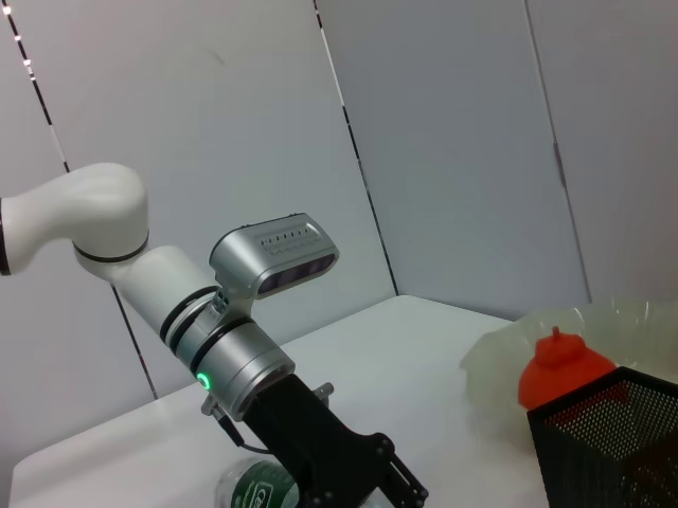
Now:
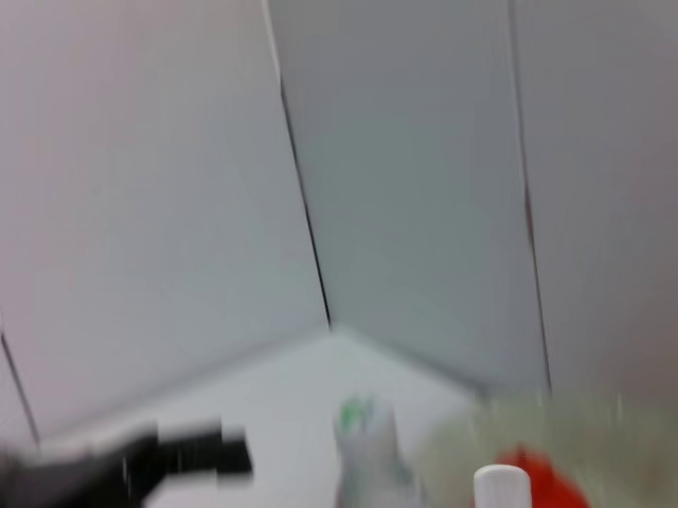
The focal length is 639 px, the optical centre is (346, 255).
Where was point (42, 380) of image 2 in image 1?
[160, 359]
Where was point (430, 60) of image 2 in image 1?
[466, 53]
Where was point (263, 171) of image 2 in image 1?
[331, 172]
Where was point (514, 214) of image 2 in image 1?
[548, 172]
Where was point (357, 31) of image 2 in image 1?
[403, 38]
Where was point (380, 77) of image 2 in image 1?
[425, 74]
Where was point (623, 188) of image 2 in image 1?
[634, 133]
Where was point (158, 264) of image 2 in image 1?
hidden
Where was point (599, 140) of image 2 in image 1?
[609, 95]
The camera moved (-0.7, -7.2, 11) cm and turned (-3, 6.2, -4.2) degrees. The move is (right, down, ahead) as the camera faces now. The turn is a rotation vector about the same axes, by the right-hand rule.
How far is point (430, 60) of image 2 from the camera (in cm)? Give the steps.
Match in image 1: (466, 53)
Lens distortion: small
Corrected for the turn = (466, 53) rotated by (3, -6.2, 4.2) degrees = (413, 26)
Disparity in y = 26 − 60 = -34 px
Pixels from centre = 26 − 255 = -229 px
Depth = (focal length × move down − pixels from centre × move ahead) / disparity = (639 × (-7.2) − (-229) × 11) / (-34) = (-4600.8 − (-2519)) / (-34) = -2081.8 / (-34) = 61.2 cm
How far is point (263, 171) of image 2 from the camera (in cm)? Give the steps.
Match in image 1: (331, 172)
Lens distortion: small
Corrected for the turn = (331, 172) rotated by (3, -6.2, 4.2) degrees = (268, 133)
Disparity in y = 133 − 171 = -38 px
Pixels from centre = 133 − 255 = -122 px
Depth = (focal length × move down − pixels from centre × move ahead) / disparity = (639 × (-7.2) − (-122) × 11) / (-38) = (-4600.8 − (-1342)) / (-38) = -3258.8 / (-38) = 85.8 cm
